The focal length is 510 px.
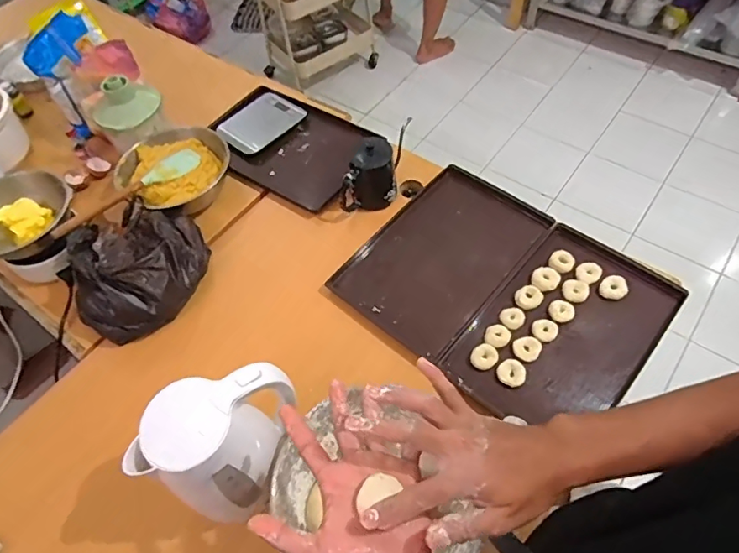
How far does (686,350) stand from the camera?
59.37 inches

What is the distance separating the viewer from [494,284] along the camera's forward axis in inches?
34.27

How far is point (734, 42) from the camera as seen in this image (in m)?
2.000

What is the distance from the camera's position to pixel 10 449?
29.85 inches

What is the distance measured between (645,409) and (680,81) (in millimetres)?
2312

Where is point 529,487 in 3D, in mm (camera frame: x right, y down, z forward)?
(123, 162, 387)

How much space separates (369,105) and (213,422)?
1896 millimetres

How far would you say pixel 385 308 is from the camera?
87.1cm

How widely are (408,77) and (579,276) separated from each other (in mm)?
1737

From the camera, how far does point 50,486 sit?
0.739m

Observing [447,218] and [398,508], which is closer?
[398,508]

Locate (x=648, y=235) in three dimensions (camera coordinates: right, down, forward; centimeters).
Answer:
(97.8, -14.4, 177.7)

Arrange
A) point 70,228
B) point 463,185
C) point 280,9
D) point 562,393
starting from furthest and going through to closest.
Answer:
point 280,9 → point 463,185 → point 70,228 → point 562,393

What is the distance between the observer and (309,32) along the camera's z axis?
210.9 centimetres

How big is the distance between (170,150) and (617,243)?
1.523 meters

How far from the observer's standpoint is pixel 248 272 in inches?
36.42

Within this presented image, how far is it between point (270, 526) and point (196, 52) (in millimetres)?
1237

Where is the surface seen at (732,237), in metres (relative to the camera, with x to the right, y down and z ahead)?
(1.236, -0.131, 1.725)

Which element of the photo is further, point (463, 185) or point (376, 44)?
point (376, 44)

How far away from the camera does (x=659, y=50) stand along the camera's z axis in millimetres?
2181

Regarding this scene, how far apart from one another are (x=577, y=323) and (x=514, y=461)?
0.480 meters

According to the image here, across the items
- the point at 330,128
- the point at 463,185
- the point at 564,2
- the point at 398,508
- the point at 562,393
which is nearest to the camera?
the point at 398,508

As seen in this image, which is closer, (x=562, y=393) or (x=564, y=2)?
(x=562, y=393)
